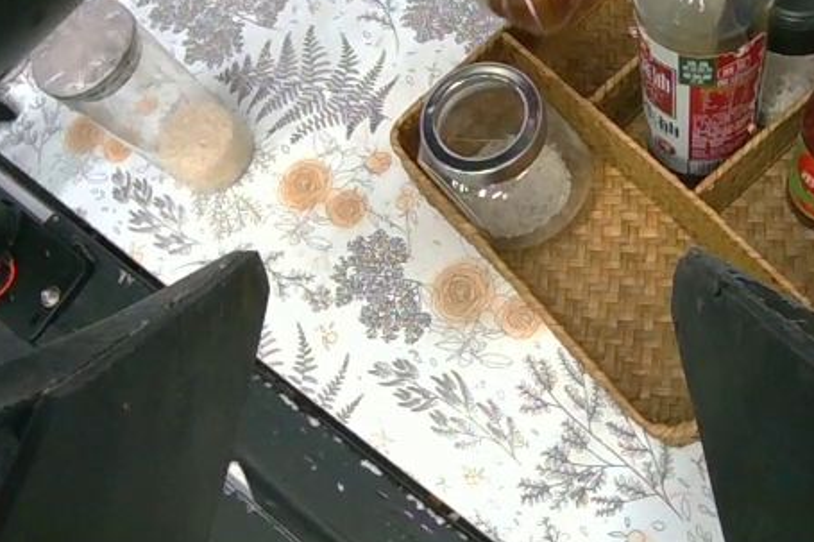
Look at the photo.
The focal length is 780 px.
The axial distance from the jaws to the wicker tray at pixel [591, 279] is 17.0 cm.
For the fingers to line up with the wicker tray at pixel [591, 279], the hand should shift 7.5 cm to the right.
